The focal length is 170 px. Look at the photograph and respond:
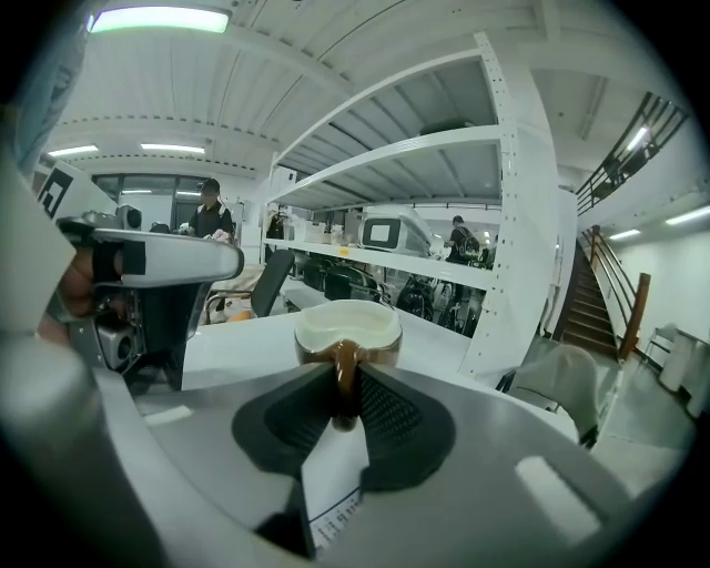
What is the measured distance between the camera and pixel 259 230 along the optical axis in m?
3.948

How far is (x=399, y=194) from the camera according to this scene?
41.57 inches

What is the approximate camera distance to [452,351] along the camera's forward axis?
702mm

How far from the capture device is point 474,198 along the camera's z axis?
77.9cm

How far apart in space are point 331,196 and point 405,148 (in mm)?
914

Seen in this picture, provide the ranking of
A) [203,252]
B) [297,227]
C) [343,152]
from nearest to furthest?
[203,252] < [343,152] < [297,227]

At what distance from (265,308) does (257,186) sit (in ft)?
15.742

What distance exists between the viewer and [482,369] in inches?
14.45

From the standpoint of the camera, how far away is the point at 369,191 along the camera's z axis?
3.557 ft

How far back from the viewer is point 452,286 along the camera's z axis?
2.189 meters

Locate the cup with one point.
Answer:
(346, 325)

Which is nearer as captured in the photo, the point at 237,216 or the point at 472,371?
the point at 472,371

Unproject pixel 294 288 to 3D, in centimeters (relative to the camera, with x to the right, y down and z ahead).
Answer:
(-49.1, 7.7, 139.2)

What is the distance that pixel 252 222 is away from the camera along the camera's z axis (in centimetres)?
392.3

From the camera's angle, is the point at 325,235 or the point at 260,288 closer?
the point at 260,288

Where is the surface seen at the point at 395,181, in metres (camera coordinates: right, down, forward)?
(0.248, -0.562, 0.858)

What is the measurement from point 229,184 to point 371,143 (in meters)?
4.379

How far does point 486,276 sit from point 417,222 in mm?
447
